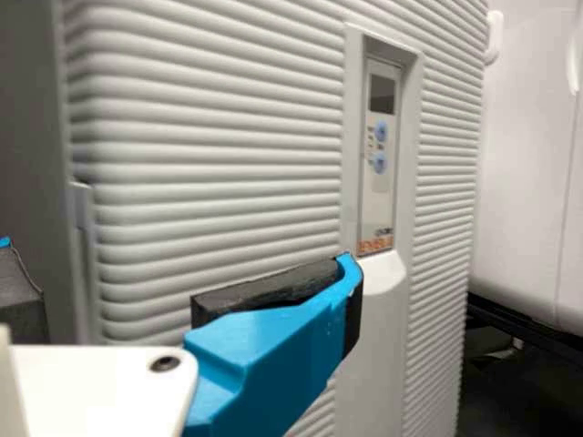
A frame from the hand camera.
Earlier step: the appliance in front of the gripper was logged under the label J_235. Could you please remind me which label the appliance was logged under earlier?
J_235
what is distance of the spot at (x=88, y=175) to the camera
15cm.
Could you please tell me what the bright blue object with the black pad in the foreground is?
It appears to be a finger of the gripper, with a black pad attached to it.
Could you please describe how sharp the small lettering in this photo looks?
The small lettering is blurry and hard to read.
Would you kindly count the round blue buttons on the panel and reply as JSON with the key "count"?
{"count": 2}
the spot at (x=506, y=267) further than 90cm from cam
No.
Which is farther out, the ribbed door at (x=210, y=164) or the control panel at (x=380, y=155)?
The control panel.
